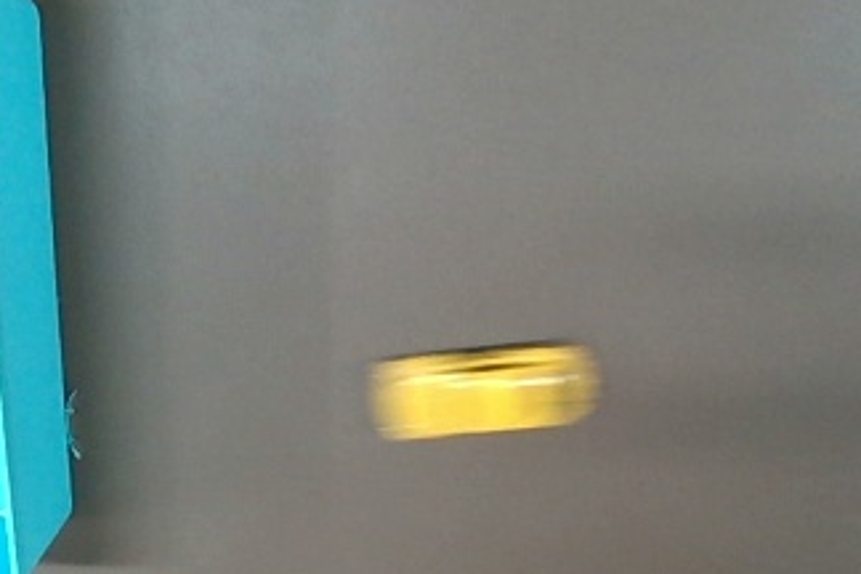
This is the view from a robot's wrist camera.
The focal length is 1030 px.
Scanning this image left to right, as in English, would you reach the teal bin at pixel <33, 267> after or before the centre? -> before
If the robot turns its camera a little to the right, does the teal bin at pixel <33, 267> move toward the middle of the view? -> no
